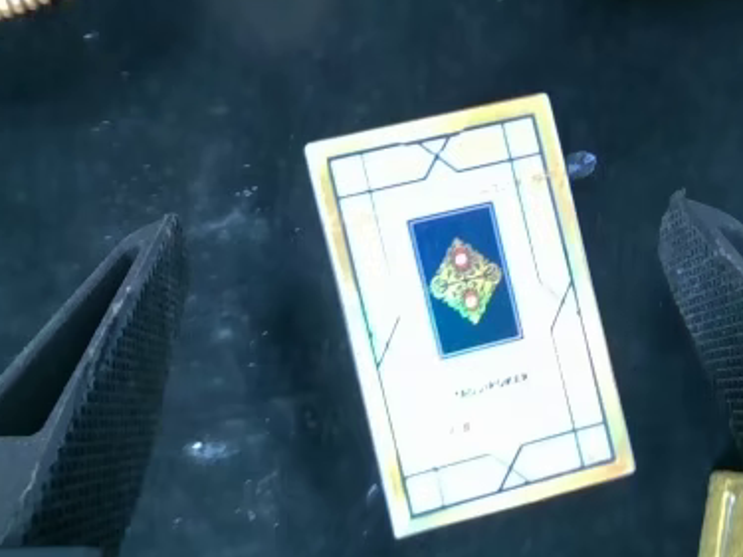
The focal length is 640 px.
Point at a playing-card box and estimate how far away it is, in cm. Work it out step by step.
Location: (468, 308)
Opposite edges: (426, 119), (516, 506)
Span in the image = √((516 - 426)² + (506 - 119)²) = 397 px
Physical span ≈ 9.7 cm
Distance = focal length · physical span / span in the image = 640 · 9.7 / 397 = 15.6 cm
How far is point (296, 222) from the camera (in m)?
0.163
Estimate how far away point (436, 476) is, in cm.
15.3
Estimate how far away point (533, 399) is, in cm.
15.8
